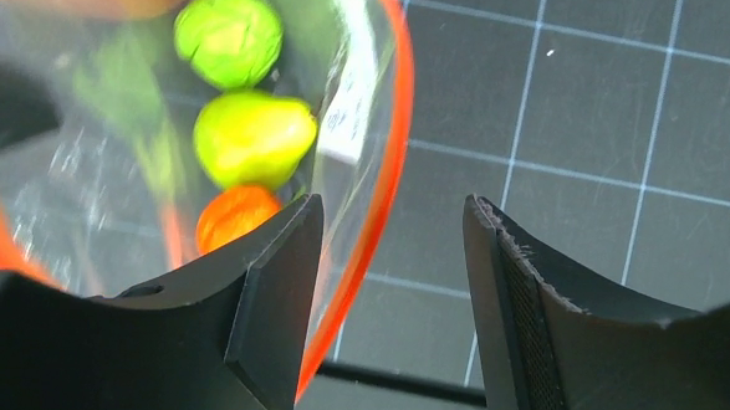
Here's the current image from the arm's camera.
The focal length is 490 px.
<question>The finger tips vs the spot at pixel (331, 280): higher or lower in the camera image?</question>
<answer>higher</answer>
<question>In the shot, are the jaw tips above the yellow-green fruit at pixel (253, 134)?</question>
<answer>no</answer>
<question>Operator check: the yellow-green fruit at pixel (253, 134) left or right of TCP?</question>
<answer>left</answer>
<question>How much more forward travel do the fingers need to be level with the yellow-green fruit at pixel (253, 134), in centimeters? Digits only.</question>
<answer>12.1</answer>
